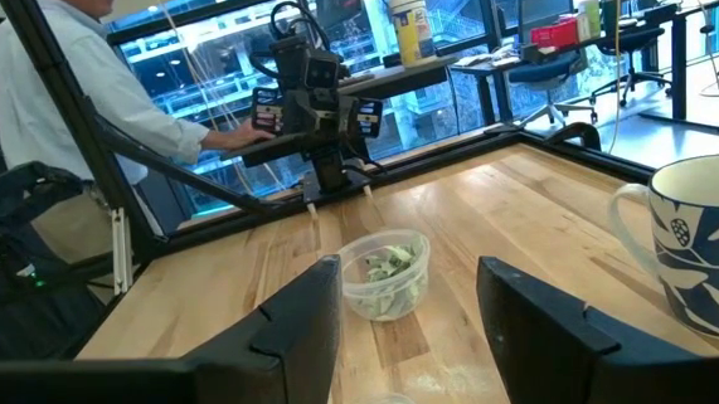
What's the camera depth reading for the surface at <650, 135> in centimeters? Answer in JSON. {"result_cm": 280.9}
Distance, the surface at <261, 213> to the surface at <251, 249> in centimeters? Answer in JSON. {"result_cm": 12.6}
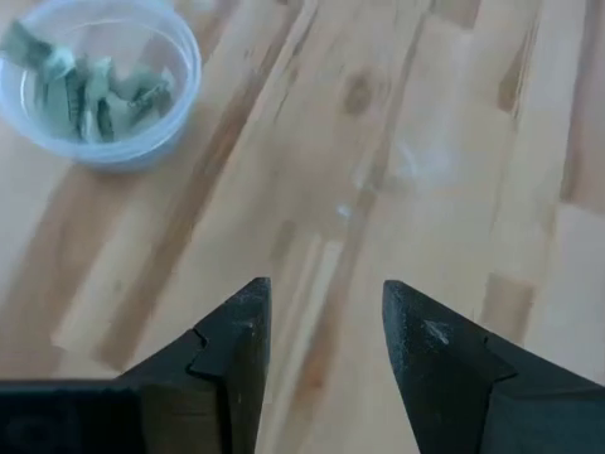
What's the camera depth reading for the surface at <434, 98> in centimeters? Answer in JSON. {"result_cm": 30.2}
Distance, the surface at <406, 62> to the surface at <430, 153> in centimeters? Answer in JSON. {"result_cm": 7.8}
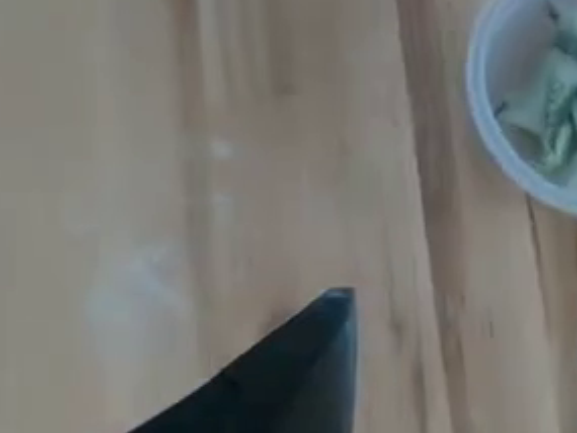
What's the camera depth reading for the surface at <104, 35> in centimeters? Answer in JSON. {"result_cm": 30.8}
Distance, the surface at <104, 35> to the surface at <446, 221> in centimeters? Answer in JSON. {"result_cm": 17.2}
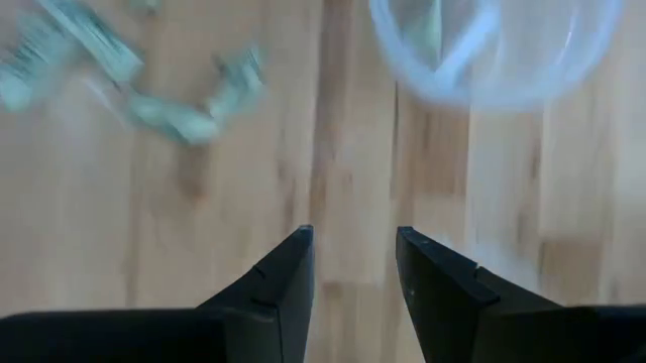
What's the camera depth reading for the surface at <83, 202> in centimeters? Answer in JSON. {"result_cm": 17.2}
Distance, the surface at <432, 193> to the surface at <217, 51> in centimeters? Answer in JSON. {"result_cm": 14.3}
